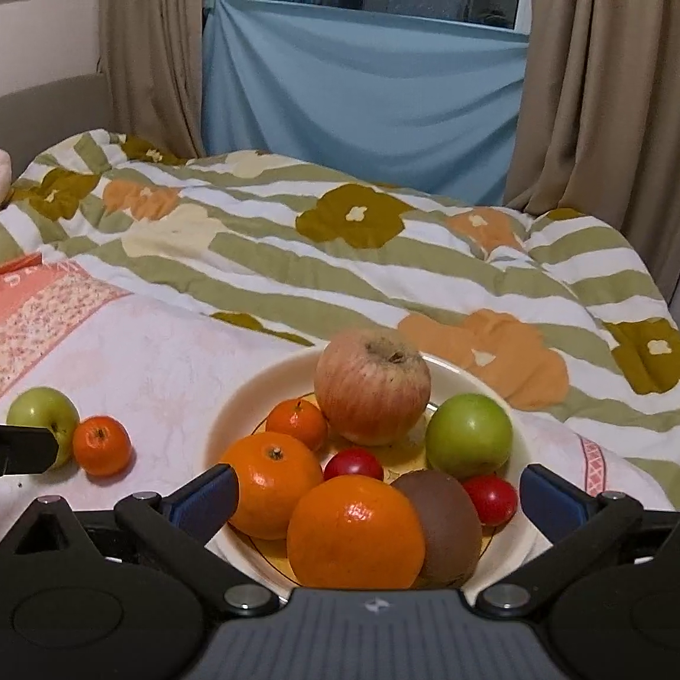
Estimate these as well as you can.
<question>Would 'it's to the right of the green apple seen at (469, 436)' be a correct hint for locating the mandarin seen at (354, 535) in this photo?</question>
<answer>no</answer>
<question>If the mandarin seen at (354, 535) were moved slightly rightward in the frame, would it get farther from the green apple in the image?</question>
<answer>no</answer>
